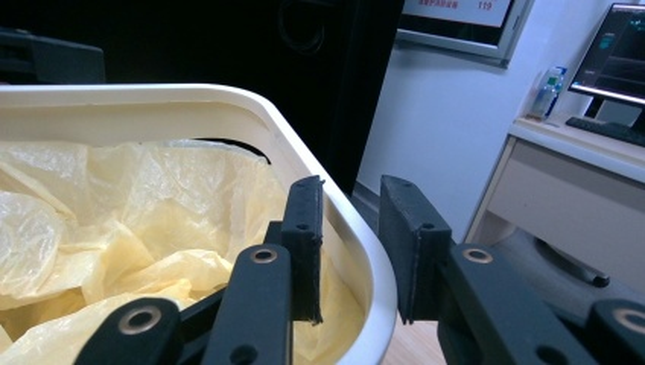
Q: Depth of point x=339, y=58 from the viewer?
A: 148.9 cm
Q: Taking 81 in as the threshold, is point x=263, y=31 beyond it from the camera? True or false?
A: False
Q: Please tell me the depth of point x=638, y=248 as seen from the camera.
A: 106.1 cm
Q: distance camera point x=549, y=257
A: 172.5 cm
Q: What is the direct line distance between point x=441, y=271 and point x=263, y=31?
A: 149.3 cm
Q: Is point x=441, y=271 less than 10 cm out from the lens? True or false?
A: True
